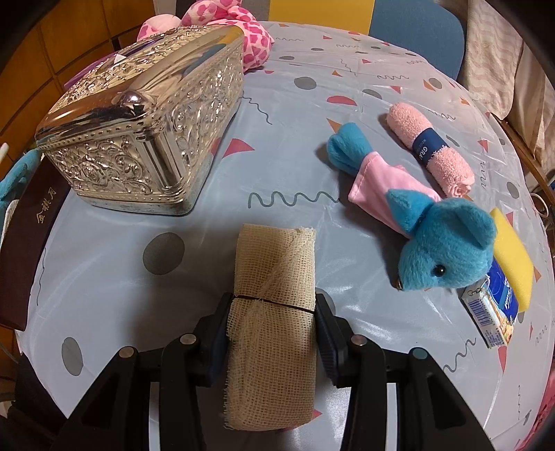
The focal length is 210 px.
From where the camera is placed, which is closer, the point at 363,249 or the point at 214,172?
the point at 363,249

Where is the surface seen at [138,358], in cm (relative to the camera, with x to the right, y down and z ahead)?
(-5.2, 4.6, 6.2)

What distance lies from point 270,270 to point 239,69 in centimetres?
17.9

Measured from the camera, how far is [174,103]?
7.6 cm

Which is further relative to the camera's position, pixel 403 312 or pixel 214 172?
pixel 214 172

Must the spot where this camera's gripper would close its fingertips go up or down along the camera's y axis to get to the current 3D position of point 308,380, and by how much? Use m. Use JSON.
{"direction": "down", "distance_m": 0.026}

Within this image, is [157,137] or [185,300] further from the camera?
[185,300]

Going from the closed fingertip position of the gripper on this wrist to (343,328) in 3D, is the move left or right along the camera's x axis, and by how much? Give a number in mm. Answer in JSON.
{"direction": "right", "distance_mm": 30}

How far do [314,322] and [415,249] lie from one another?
72mm

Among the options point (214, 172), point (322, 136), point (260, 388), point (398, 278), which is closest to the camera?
point (260, 388)

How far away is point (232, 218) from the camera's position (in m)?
0.140

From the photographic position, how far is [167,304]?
4.45 inches

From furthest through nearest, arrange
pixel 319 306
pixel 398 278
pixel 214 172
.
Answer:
pixel 214 172 > pixel 398 278 > pixel 319 306

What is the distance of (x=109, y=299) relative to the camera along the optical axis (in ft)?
0.360

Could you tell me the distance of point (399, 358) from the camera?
0.065 metres

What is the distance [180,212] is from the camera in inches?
5.17

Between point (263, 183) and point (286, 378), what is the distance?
0.127 m

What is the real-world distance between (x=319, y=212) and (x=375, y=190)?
0.041 metres

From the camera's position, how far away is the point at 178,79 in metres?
0.070

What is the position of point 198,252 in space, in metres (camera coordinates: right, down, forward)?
(-0.047, 0.006, 0.128)

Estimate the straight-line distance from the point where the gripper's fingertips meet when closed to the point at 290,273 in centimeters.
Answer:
3.5

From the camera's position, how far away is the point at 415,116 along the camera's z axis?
159 mm

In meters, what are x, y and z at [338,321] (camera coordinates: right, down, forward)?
(0.030, 0.036, 0.088)

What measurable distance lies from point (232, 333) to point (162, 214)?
9.8cm

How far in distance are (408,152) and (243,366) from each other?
239 mm

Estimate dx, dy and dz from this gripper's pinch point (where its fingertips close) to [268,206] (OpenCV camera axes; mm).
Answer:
(-4, -61, 16)

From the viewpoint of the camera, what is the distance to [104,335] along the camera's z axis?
0.099 meters
